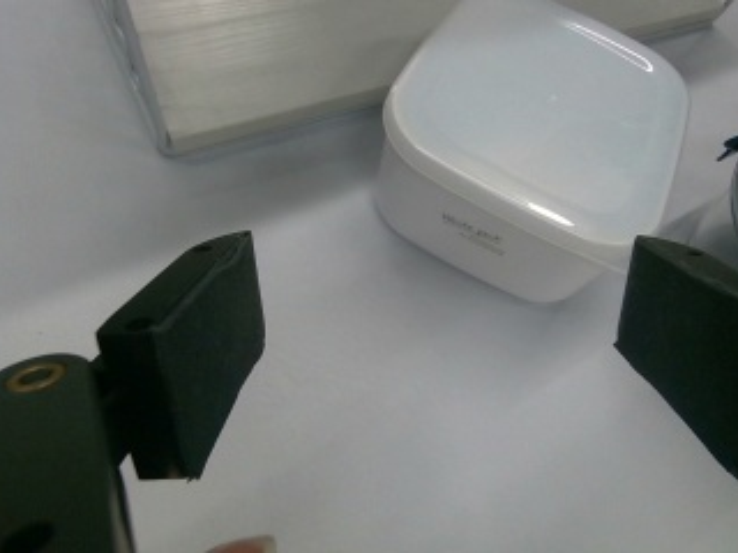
### Find the depth of pixel column 718, row 21. Roughly is fine.
roughly 0.36 metres

### checking depth order, pixel column 238, row 452 or pixel column 114, row 21 nearer the camera?
pixel column 238, row 452

### Range to pixel column 485, row 296? Roughly is fine.
roughly 0.22 metres

### Compute the depth of pixel column 10, row 316 in camera coordinates. Roughly is fine.
roughly 0.19 metres

### Tell me the distance from the camera to pixel column 388, row 415. Roughly is fine.
roughly 0.19 metres

### Compute the norm of the vector from pixel column 718, row 21 to pixel column 388, row 415. Roughly is fine.
roughly 0.40 metres

